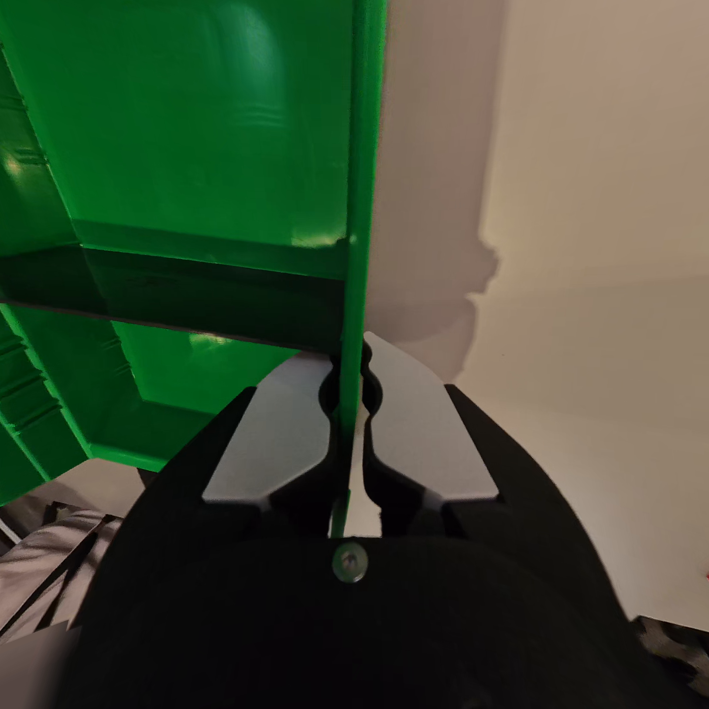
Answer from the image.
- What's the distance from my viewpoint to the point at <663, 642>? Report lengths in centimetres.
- The camera sees the point at <663, 642> at a depth of 115.2 cm.
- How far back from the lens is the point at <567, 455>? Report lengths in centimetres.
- The camera sees the point at <567, 455> at a depth of 19.8 cm.
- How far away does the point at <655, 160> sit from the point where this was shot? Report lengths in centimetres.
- The z-distance from the camera to the point at <655, 160> is 11.9 cm.
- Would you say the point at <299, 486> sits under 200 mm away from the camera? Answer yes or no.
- yes
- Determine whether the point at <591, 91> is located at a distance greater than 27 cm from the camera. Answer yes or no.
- no
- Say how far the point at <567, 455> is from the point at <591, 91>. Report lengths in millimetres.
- The estimated distance from the point at <591, 91> to the point at <567, 455> is 195 mm.
